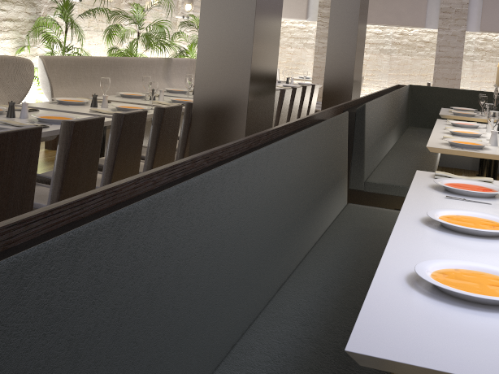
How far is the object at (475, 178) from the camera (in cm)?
360.4
